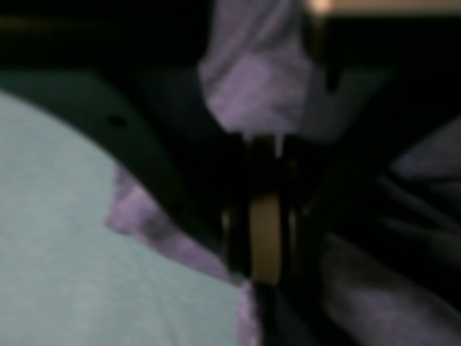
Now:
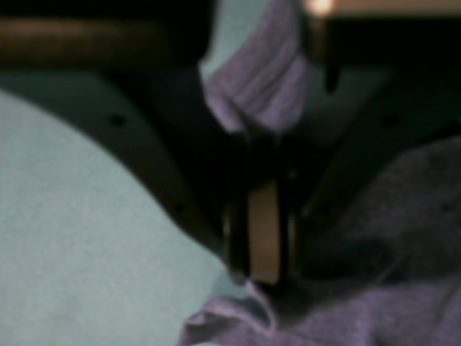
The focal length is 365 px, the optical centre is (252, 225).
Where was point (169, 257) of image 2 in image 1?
[70, 253]
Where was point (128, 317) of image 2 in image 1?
[11, 314]
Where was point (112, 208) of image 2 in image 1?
[21, 186]
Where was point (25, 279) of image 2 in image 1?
out of view
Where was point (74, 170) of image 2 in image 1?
out of view
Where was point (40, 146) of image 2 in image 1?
out of view
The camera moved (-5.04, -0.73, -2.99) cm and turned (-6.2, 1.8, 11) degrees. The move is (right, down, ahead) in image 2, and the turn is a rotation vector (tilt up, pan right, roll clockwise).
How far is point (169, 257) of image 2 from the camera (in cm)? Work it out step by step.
Same point in image 1: (70, 253)
Lens distortion: small
With the camera's turn undone = (70, 253) rotated by (6.2, -1.8, -11) degrees = (62, 249)
Shift in x = 62 - 169 = -107 px
Pixels from centre = 62 - 252 = -190 px
Depth = (focal length * move right - pixels from centre * move ahead) / shift = (365 * (-5.04) - (-190) * (-2.99)) / (-107) = (-1839.6 - 568.1) / (-107) = -2407.7 / (-107) = 22.5 cm
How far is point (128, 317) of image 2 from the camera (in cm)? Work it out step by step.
Same point in image 1: (11, 314)
Lens distortion: too large to triangulate
Depth ≈ 23.8 cm
